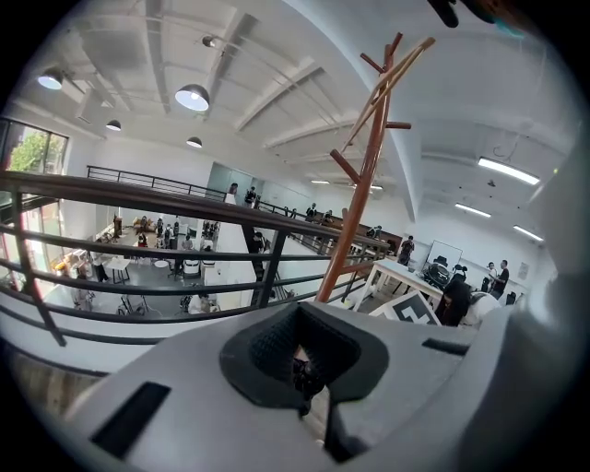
(1) Estimate depth: point (291,111).
Solution: 3.90 metres.
(2) Can you see the rack? (Y/N)
Solution: Y.
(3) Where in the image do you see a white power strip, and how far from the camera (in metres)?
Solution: I can't see the white power strip here.
